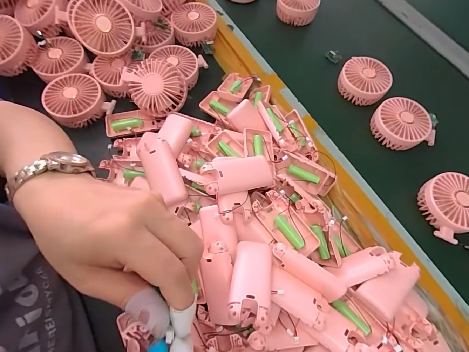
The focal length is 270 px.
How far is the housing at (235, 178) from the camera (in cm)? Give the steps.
Endpoints: (204, 185), (274, 179)
Physical span ≈ 9.2 cm
Span in the image = √((274 - 204)² + (185 - 179)²) = 70 px
Depth = focal length · physical span / span in the image = 270 · 9.2 / 70 = 35.5 cm
